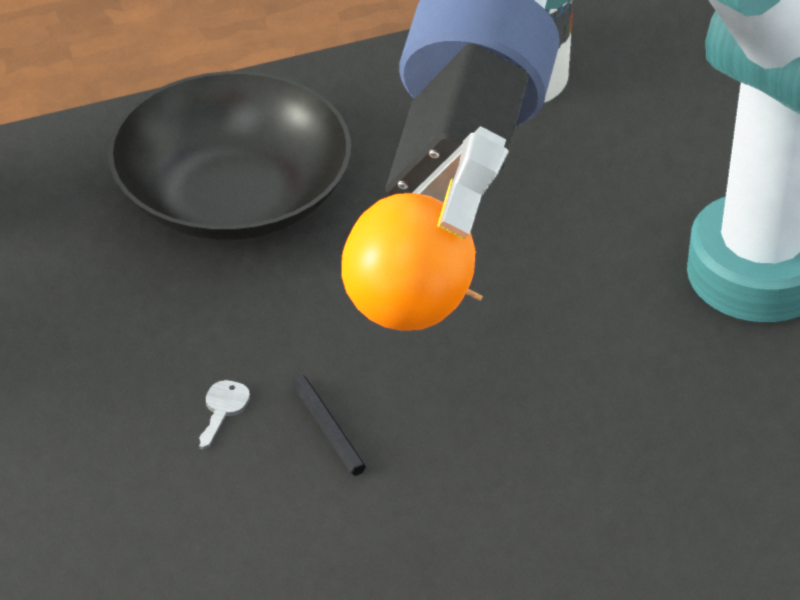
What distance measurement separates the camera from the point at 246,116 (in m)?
1.523

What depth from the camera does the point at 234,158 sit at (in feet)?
4.957

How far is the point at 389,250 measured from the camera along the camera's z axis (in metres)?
1.089

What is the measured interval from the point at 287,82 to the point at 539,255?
20.2cm

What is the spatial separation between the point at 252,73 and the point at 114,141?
0.350 ft

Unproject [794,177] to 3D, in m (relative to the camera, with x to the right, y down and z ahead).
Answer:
(0.225, -0.070, 1.352)

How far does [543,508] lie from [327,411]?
0.450ft

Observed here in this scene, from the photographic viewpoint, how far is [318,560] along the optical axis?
4.198ft

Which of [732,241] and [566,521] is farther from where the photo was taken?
[732,241]

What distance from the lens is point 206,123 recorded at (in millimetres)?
1521

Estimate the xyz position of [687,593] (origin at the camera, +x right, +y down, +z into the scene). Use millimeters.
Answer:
(154, 157, 1264)

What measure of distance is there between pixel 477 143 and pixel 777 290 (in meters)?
0.349

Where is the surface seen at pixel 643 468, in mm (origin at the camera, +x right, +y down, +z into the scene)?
(137, 95, 1328)

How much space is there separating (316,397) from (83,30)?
1784mm

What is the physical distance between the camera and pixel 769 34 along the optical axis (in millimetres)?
1246

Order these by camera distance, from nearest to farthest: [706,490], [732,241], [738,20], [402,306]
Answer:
[402,306] → [738,20] → [706,490] → [732,241]

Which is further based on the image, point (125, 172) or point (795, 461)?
point (125, 172)

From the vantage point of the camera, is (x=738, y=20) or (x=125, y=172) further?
(x=125, y=172)

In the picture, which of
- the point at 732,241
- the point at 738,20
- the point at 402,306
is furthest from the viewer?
the point at 732,241

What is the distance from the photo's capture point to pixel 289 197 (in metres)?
1.484

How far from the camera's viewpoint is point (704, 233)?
4.644 ft

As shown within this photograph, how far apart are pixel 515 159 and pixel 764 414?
0.261 m

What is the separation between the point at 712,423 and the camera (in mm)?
1352
